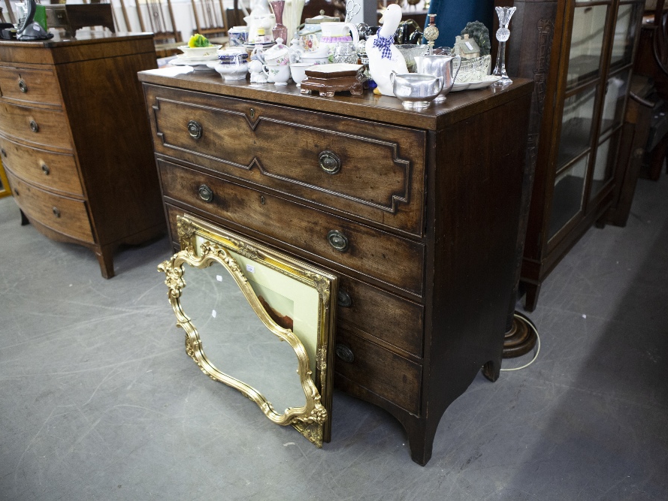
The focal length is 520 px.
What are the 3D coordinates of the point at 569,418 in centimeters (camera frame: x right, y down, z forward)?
(82, 58, 176)

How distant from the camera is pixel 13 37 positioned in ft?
8.33

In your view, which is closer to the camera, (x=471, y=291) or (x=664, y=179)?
(x=471, y=291)

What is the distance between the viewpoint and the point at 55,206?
278 centimetres

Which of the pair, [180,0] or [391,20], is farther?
[180,0]

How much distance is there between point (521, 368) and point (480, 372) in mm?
172

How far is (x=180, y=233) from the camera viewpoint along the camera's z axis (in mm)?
1937

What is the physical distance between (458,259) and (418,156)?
0.35 m

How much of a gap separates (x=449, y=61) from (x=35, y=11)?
2.16m

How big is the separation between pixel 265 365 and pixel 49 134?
168cm

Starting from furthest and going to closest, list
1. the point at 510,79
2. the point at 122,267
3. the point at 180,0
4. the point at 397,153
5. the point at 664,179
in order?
the point at 180,0
the point at 664,179
the point at 122,267
the point at 510,79
the point at 397,153

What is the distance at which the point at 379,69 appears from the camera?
4.26ft

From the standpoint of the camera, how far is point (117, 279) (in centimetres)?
278

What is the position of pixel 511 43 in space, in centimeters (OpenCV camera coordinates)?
(60, -70, 172)

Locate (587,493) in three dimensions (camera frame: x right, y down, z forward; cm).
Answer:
(74, 72, 149)

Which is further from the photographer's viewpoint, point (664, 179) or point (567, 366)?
point (664, 179)

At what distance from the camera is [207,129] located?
66.9 inches

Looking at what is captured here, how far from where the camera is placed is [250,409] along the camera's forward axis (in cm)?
189

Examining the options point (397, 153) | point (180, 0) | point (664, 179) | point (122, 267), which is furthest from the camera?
point (180, 0)

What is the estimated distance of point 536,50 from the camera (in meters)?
1.67

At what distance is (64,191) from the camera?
8.80ft

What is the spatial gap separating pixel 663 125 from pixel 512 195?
2235 mm

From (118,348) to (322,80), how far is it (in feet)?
5.09
